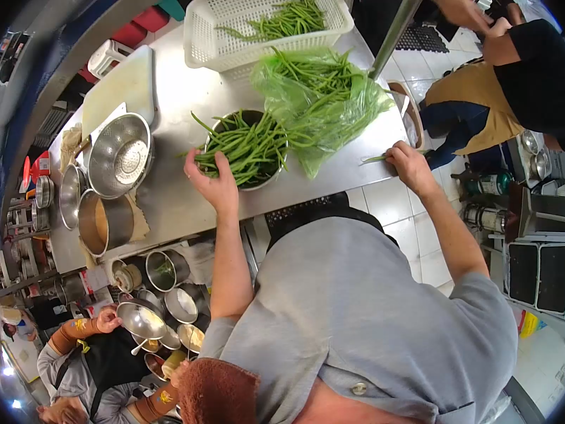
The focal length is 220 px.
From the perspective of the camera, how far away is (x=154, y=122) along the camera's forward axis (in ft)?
1.67

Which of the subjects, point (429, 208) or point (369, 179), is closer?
point (429, 208)

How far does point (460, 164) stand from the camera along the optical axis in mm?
1091

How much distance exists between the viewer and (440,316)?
162 millimetres

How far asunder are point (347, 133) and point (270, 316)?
0.36 metres

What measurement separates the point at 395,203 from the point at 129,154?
54.91 inches

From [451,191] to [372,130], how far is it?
116.3cm

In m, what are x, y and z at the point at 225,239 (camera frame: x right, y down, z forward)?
(-0.105, 0.052, 0.390)

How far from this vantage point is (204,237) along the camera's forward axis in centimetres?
62.0

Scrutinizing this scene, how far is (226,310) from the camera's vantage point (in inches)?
14.37

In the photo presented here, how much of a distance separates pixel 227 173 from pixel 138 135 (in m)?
0.37

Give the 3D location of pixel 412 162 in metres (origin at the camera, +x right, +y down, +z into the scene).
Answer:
(0.272, -0.104, 0.384)

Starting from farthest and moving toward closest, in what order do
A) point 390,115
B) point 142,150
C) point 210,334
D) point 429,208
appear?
point 142,150 → point 390,115 → point 429,208 → point 210,334

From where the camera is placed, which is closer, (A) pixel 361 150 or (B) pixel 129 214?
(A) pixel 361 150

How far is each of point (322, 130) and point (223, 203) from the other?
233mm

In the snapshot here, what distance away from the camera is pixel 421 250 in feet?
3.99

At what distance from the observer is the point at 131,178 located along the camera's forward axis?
0.49 meters

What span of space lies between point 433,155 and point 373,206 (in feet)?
1.64

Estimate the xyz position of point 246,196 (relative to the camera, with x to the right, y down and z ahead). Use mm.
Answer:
(-87, -37, 518)

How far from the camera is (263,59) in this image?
390 mm

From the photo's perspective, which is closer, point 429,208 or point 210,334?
point 210,334

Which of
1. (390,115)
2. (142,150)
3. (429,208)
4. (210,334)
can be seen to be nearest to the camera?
(210,334)

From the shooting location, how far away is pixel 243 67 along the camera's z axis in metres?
0.46
